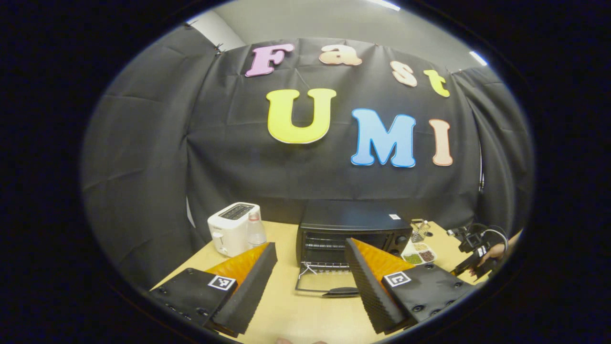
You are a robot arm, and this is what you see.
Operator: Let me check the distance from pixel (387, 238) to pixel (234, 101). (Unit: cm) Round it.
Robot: Roughly 99 centimeters.
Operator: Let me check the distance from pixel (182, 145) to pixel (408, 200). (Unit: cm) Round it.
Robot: Roughly 128 centimeters.
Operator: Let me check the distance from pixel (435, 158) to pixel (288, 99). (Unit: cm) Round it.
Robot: Roughly 88 centimeters.
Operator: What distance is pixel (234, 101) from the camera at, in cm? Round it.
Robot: Roughly 69 centimeters.
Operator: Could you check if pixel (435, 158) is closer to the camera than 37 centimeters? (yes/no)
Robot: No.
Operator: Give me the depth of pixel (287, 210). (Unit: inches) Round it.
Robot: Roughly 30 inches.
